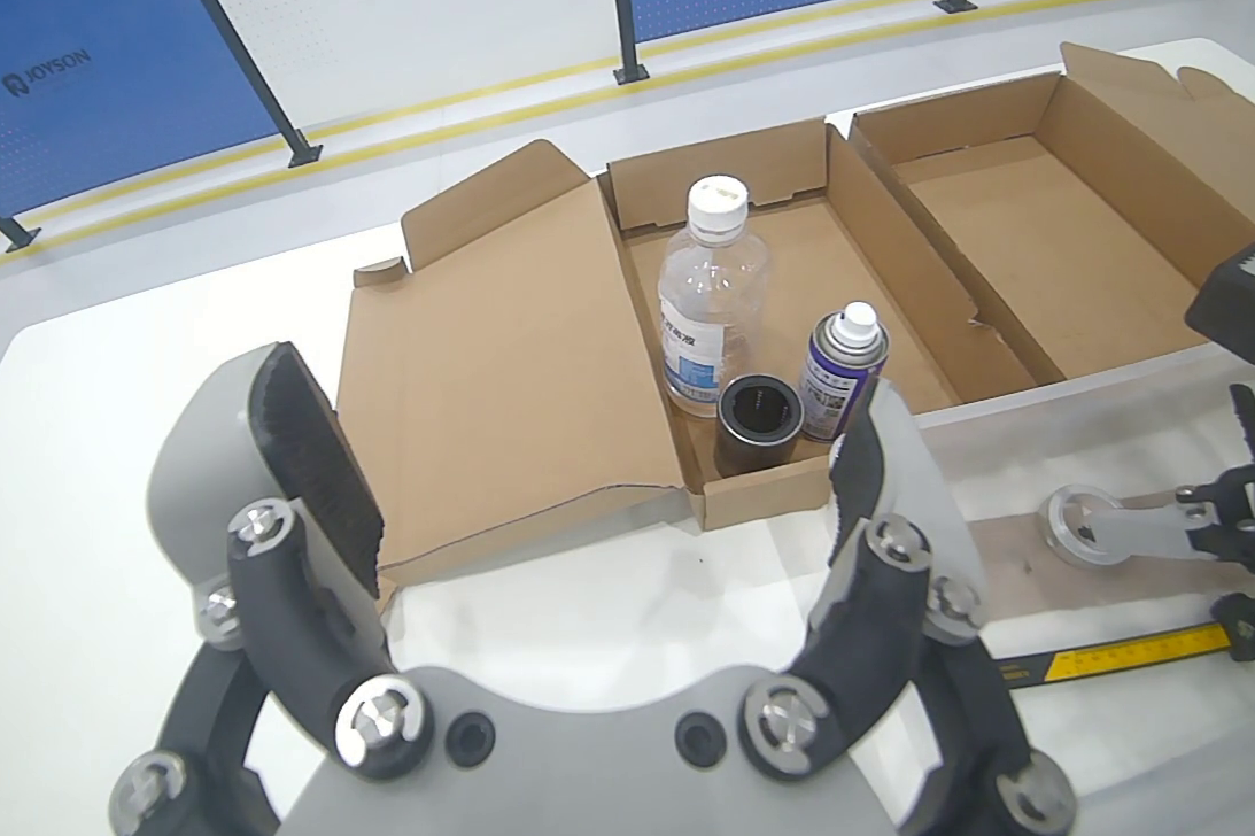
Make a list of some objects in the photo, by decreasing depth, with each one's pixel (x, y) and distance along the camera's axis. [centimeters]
- open cardboard box: [501, 388], 41.5 cm
- black cylindrical cup: [760, 416], 34.3 cm
- spray can: [847, 349], 30.9 cm
- clear plastic bottle: [713, 275], 29.8 cm

